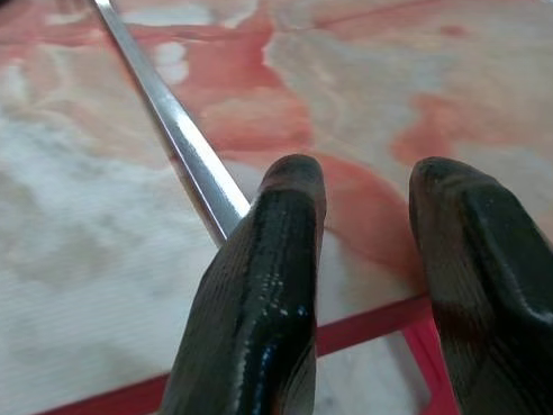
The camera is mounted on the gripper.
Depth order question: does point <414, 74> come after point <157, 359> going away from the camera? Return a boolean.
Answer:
True
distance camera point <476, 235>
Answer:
65 mm
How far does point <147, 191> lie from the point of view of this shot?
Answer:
120 mm
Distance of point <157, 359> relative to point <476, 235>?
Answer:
65 mm
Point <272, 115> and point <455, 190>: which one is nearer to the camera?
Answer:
Point <455, 190>
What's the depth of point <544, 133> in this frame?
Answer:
151 mm
